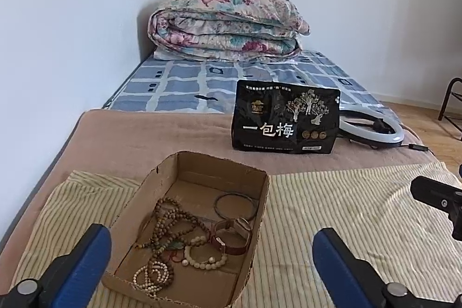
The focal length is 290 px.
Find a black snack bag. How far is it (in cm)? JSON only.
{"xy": [284, 124], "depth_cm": 59.4}
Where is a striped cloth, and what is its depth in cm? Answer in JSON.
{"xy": [294, 292], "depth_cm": 33.1}
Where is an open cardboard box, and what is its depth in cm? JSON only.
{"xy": [254, 184], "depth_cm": 46.9}
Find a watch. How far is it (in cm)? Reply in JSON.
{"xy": [236, 233], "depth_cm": 41.4}
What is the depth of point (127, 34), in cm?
103.4
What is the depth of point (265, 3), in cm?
113.7
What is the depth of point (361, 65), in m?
1.736
